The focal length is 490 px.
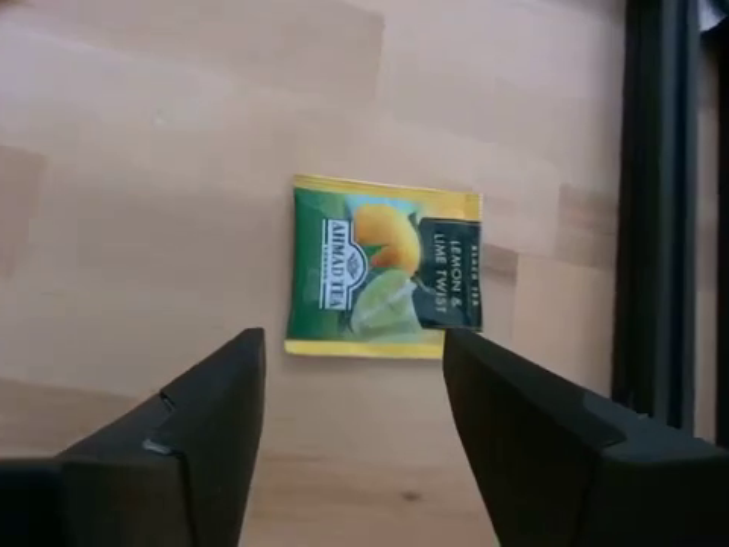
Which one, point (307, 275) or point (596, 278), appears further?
point (596, 278)

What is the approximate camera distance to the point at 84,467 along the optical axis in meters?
0.04

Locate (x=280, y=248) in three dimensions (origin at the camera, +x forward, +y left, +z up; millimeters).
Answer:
(179, 31, 9)

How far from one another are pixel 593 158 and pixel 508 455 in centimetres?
18.1

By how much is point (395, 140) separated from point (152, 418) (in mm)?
157

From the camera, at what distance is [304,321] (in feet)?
0.58

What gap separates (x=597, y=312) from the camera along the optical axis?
21.6 centimetres

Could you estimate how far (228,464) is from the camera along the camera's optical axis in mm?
74

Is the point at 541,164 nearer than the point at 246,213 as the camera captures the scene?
No

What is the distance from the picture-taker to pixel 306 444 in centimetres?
17.4

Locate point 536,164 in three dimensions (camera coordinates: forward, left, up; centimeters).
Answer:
(21.6, -7.2, 4.6)

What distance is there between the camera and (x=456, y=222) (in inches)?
7.93

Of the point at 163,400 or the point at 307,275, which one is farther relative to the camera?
the point at 307,275

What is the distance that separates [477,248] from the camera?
0.666 ft

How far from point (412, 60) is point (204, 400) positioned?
17.6 centimetres

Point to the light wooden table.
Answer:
[108, 228]

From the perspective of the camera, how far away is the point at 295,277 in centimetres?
17.9

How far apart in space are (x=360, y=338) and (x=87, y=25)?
0.491 ft
